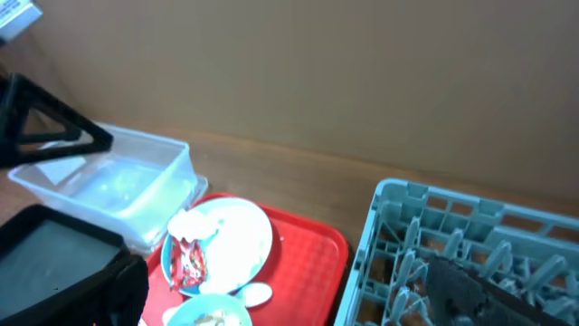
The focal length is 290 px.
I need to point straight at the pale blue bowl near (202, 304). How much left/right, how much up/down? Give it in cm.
11.4 cm to the left / 26.4 cm down
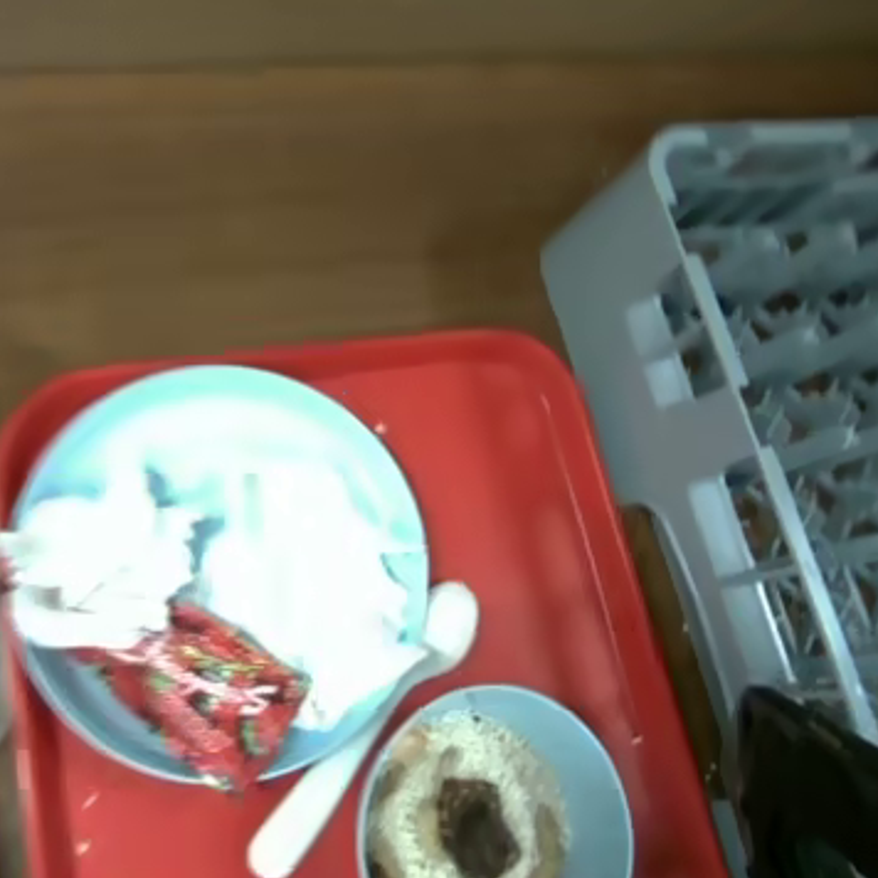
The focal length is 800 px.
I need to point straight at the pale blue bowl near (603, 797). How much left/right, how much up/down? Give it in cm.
11.2 cm to the right / 21.6 cm down
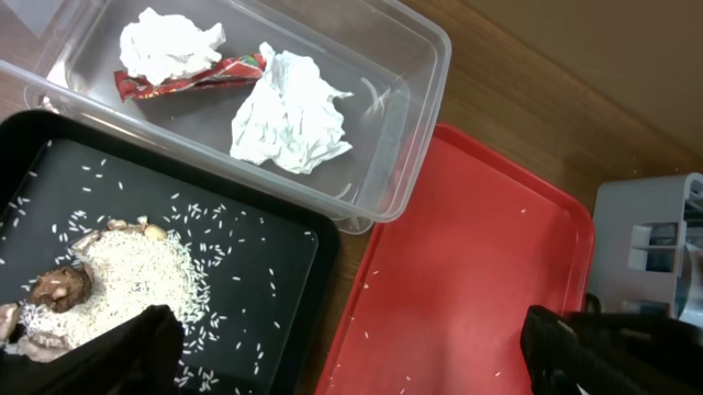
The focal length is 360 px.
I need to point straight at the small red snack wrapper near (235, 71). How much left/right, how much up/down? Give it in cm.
10.6 cm to the left / 3.4 cm up
